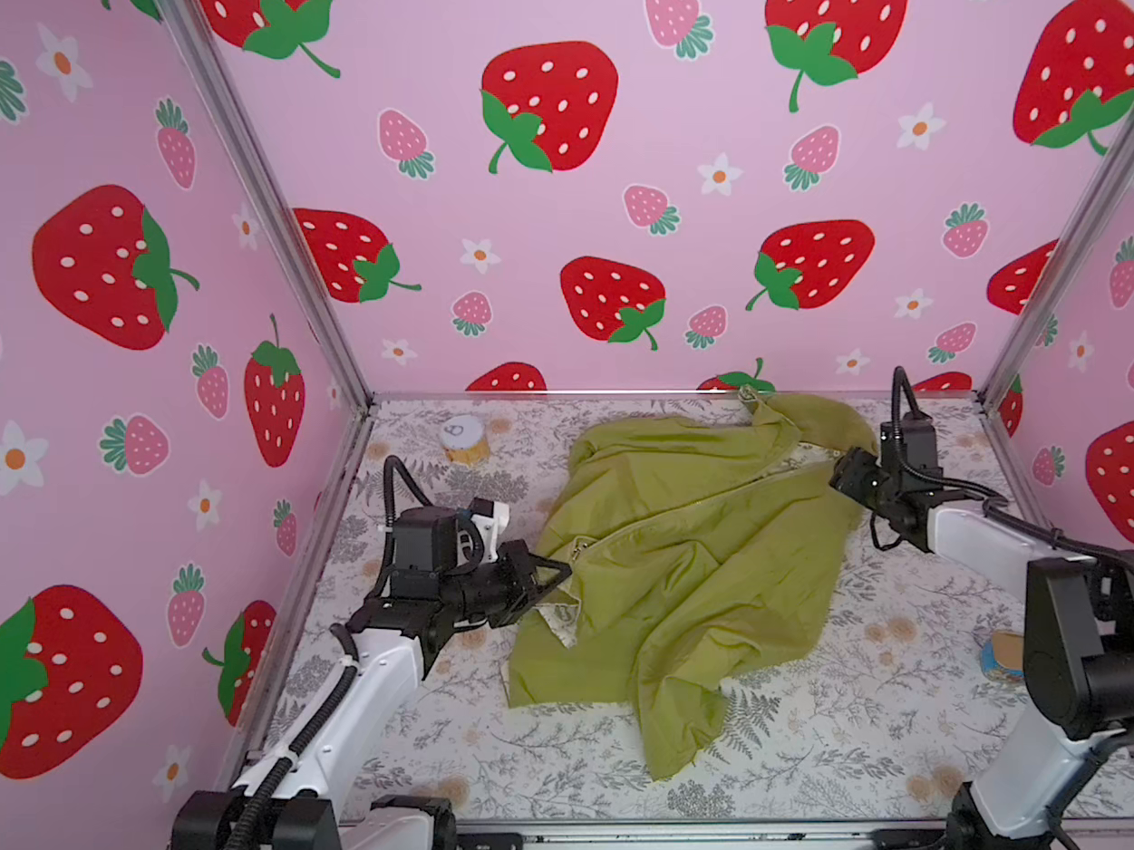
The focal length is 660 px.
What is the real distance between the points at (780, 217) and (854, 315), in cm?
24.4
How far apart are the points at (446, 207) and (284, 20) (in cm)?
28.3
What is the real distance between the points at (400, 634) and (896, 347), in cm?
97.5
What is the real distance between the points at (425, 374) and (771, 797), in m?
0.913
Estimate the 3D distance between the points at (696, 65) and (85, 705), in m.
0.996
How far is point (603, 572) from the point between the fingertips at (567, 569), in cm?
6.4
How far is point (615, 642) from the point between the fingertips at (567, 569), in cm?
14.7
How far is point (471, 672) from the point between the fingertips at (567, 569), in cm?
22.4
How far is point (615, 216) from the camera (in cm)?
100.2
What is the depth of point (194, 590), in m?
0.821
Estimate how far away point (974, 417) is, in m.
1.222
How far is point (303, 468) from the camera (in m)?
1.029
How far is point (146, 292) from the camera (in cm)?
74.2
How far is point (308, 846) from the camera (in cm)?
40.6
